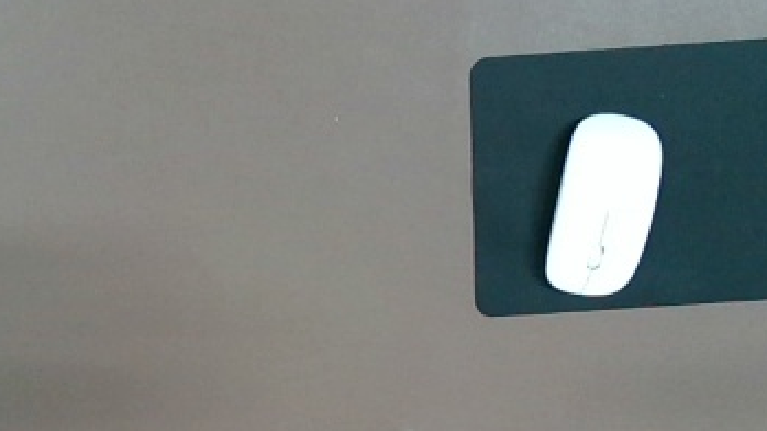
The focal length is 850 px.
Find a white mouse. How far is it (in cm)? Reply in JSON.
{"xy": [605, 210], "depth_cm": 51.4}
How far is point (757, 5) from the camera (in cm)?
50.8
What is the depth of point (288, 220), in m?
0.54
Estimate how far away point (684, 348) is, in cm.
55.5
